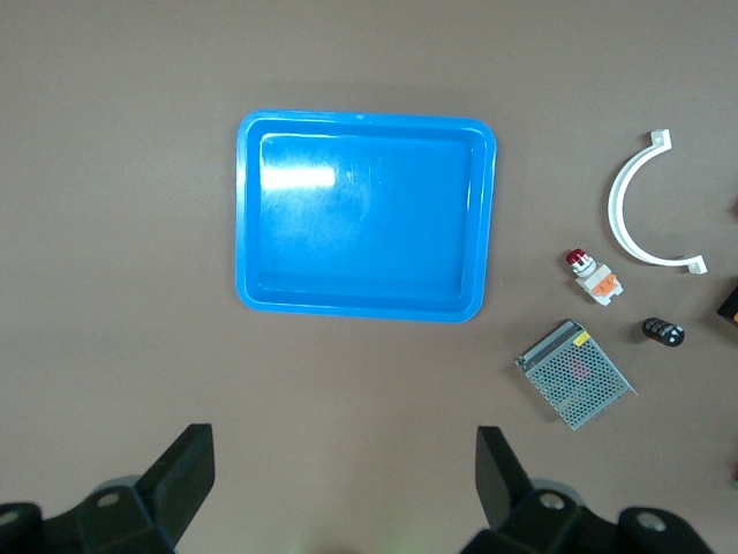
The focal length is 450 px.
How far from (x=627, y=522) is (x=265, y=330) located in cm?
58.6

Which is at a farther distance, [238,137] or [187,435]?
[238,137]

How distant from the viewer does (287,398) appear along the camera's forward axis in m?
0.658

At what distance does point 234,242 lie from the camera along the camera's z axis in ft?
2.051

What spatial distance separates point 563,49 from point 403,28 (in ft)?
0.688

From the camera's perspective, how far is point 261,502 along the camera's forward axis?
2.251ft

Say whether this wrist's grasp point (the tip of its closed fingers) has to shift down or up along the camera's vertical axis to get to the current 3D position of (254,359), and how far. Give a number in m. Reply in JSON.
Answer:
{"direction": "down", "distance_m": 0.051}

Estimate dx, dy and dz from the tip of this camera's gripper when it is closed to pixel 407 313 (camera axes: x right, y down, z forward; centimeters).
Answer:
(5.8, -2.0, 44.3)

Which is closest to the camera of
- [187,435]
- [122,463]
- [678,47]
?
[187,435]

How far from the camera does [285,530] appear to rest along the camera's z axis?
0.693 meters

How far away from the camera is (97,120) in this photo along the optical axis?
1.984 ft

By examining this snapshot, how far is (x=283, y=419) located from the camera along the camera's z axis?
2.177ft

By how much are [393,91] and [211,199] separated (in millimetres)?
287

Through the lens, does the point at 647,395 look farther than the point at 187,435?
Yes

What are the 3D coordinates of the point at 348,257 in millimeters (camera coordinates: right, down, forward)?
(-33, -33, 622)

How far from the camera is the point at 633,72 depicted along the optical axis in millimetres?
577

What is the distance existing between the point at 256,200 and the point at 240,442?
361 millimetres

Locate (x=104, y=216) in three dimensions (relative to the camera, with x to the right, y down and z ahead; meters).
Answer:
(-0.378, -0.092, 0.624)

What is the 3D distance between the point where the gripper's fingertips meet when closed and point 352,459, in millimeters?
547

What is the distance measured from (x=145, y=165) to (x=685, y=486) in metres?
0.910

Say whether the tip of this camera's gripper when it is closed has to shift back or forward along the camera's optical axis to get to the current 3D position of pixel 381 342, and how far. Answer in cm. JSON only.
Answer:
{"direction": "forward", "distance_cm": 47.7}

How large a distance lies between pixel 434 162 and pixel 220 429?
0.498m

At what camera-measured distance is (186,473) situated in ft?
0.423

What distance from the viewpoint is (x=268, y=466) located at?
67.6 centimetres

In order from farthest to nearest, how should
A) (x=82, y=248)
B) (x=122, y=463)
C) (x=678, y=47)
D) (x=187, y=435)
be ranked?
1. (x=122, y=463)
2. (x=82, y=248)
3. (x=678, y=47)
4. (x=187, y=435)

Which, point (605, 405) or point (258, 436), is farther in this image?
point (258, 436)

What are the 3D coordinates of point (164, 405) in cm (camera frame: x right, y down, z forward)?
(-31.2, 18.5, 66.5)
